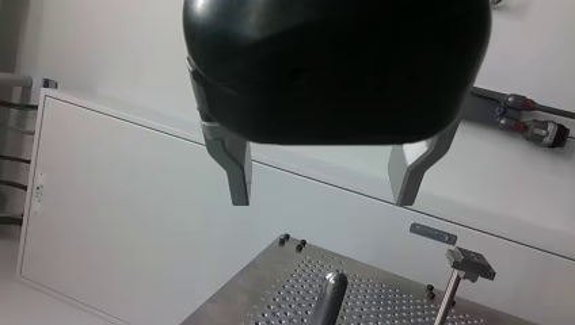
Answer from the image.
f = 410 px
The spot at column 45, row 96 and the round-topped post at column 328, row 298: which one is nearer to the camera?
the round-topped post at column 328, row 298
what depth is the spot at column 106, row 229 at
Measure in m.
It's 1.359 metres away.
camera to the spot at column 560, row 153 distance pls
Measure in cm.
The camera is 124.3 centimetres from the spot at column 560, row 153.
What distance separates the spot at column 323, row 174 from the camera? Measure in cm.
Around 118.3 centimetres.
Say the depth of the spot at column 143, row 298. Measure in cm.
Its depth is about 135.8 centimetres.
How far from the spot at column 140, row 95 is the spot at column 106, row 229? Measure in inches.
Around 20.2 inches.
